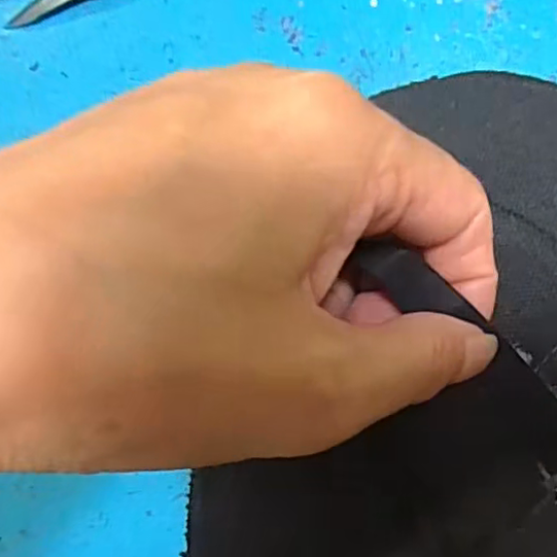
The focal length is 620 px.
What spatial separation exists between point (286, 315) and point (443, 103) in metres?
0.102

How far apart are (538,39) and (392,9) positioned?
2.39 inches

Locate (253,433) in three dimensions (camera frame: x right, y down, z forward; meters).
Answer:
(-0.003, 0.025, 0.098)

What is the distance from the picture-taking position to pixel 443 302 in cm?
14.2

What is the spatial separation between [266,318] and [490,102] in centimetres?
10.9

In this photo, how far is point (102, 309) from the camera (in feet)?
0.298

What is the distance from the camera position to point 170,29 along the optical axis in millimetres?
289

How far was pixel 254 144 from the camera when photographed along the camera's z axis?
105mm

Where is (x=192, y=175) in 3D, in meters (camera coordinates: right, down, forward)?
(-0.011, -0.014, 0.101)

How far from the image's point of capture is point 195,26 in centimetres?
28.7

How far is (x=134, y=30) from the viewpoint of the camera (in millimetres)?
293

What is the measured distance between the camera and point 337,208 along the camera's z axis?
0.110 meters

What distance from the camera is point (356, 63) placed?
0.884 feet

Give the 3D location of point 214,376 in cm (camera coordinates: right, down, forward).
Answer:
(-0.8, 1.5, 9.4)

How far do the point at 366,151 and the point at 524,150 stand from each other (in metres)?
0.073

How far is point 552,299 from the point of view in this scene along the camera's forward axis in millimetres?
148
